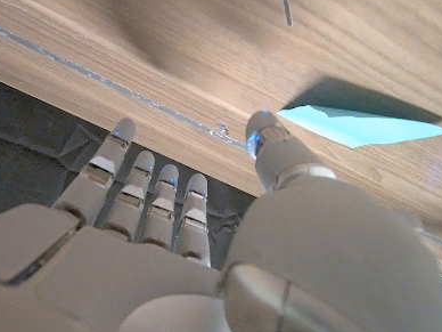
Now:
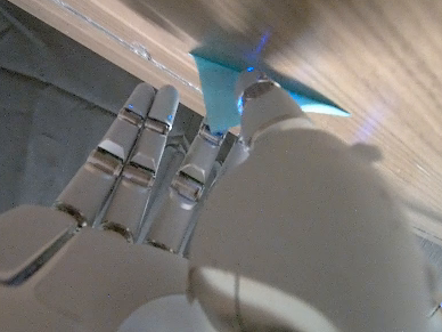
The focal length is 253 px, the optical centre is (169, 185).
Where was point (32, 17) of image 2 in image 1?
[106, 132]
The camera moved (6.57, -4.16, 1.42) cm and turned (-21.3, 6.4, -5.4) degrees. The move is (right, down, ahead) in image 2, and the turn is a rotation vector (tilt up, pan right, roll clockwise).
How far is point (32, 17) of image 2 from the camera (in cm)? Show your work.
Same point in image 1: (106, 132)
Lens distortion: small, but non-square pixels can throw off triangulation
Depth by eye ≈ 44.6 cm
